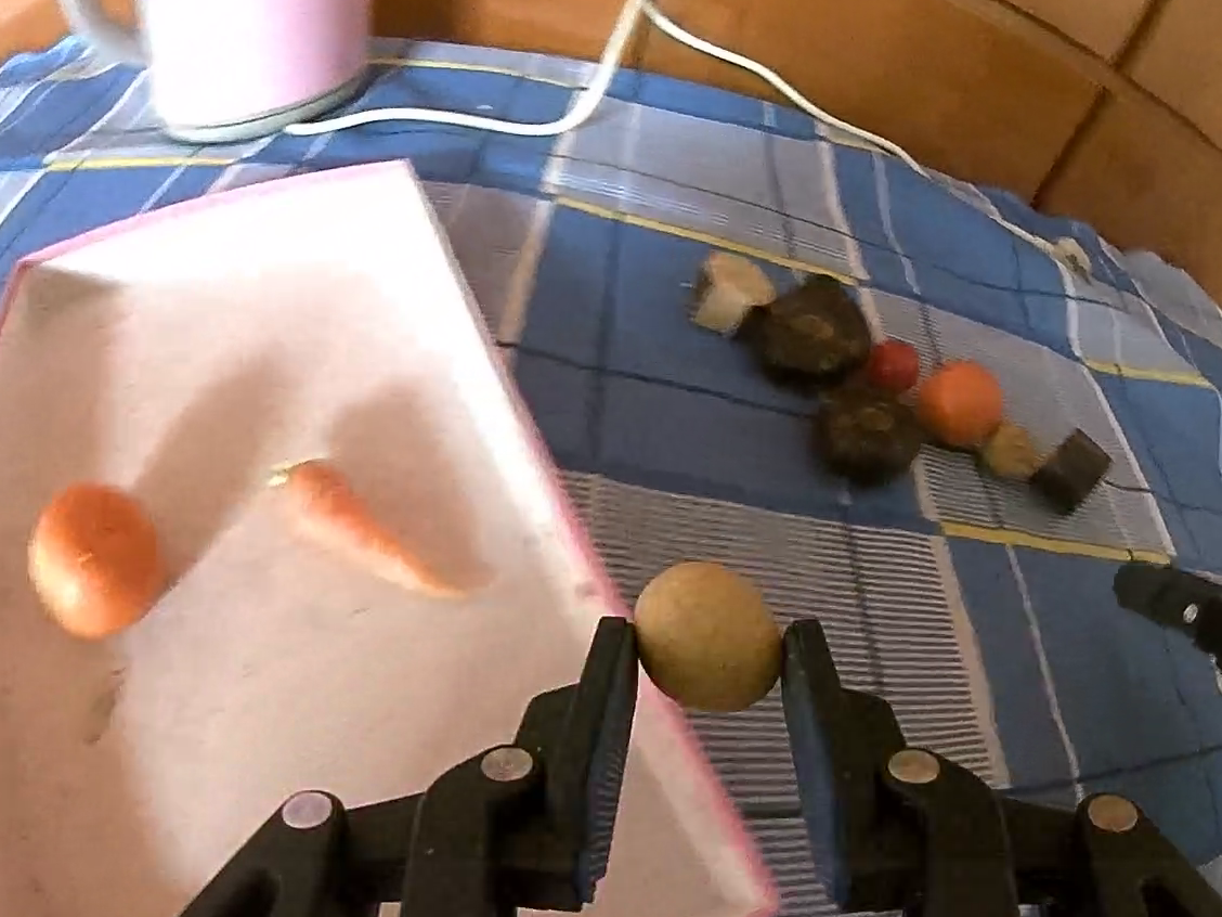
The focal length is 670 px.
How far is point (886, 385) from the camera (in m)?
0.286
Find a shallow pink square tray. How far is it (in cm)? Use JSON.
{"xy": [484, 357], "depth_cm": 18.9}
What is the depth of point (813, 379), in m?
0.269
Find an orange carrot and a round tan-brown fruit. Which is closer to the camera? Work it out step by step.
Orange carrot: at (365, 536), depth ~ 15.7 cm
Round tan-brown fruit: at (709, 649), depth ~ 11.1 cm
Depths: 11.1 < 15.7
Answer: round tan-brown fruit
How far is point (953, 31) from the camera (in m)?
0.425
